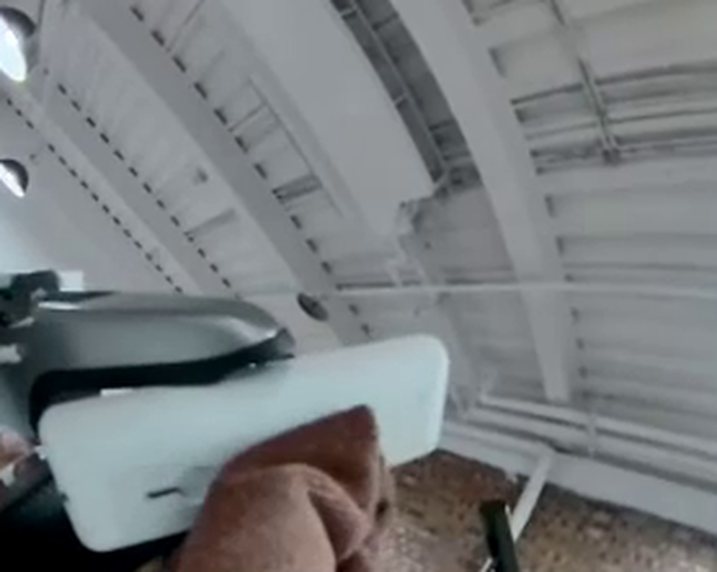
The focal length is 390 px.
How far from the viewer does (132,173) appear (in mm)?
4062

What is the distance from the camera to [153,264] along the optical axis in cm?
565.6

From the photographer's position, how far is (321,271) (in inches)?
137.81

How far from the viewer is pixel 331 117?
2072 millimetres

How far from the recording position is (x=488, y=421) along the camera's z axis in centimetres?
290.5

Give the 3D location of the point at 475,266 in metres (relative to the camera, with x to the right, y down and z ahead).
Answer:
(0.748, -0.134, 2.598)

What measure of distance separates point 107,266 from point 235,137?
11.867ft

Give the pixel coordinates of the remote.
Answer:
[246, 421]

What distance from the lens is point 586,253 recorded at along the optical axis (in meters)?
2.128

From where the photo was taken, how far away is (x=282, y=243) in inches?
128.30

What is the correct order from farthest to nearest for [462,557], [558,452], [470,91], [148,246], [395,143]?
[148,246] → [558,452] → [462,557] → [395,143] → [470,91]

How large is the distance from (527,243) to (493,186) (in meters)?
0.323

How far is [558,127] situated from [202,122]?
2.335m

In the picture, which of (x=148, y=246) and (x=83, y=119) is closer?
(x=83, y=119)

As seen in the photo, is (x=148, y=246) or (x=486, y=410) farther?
(x=148, y=246)

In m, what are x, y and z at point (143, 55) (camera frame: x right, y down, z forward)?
(-1.444, -1.801, 2.517)

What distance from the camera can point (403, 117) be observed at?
1.953m

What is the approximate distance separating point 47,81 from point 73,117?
543 millimetres
